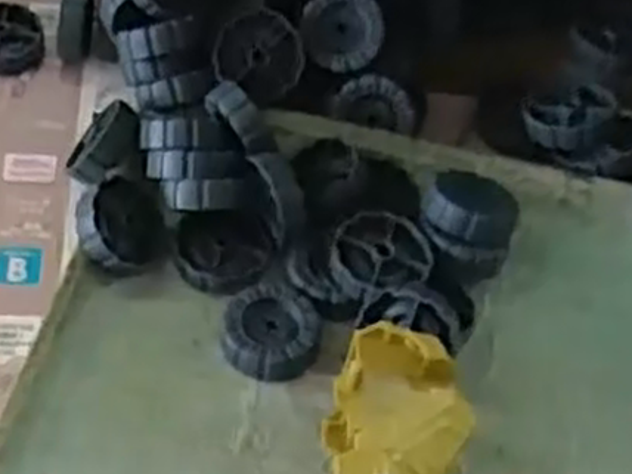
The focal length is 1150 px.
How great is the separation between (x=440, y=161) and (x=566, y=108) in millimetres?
63

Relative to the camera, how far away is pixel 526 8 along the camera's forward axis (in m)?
0.610

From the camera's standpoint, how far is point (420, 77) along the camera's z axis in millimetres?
544

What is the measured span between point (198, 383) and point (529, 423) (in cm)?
12.7

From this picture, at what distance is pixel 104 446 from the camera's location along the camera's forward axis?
1.358ft

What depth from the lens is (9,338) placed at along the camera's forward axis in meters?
0.452

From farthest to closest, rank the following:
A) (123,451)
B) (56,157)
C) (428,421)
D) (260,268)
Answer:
(56,157) → (260,268) → (123,451) → (428,421)

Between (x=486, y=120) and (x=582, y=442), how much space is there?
182mm

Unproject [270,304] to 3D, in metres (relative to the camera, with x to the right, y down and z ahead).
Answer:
(-0.018, 0.027, 0.455)

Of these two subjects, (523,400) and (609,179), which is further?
(609,179)

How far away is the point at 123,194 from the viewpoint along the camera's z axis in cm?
46.0

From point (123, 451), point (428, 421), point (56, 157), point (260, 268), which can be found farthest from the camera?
point (56, 157)

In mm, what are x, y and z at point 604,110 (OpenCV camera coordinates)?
(125, -55, 512)

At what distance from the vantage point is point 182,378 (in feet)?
1.439

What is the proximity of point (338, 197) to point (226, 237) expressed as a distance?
0.162 ft

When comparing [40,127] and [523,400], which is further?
[40,127]

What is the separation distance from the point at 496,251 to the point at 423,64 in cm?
11.7

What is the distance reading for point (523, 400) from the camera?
445mm

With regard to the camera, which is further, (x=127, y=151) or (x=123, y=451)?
(x=127, y=151)

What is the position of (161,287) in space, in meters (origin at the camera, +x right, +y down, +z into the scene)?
(-0.062, 0.020, 0.460)

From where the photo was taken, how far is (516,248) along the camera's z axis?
49.1 centimetres

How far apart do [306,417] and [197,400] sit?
42mm

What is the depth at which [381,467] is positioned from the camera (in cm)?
36.0
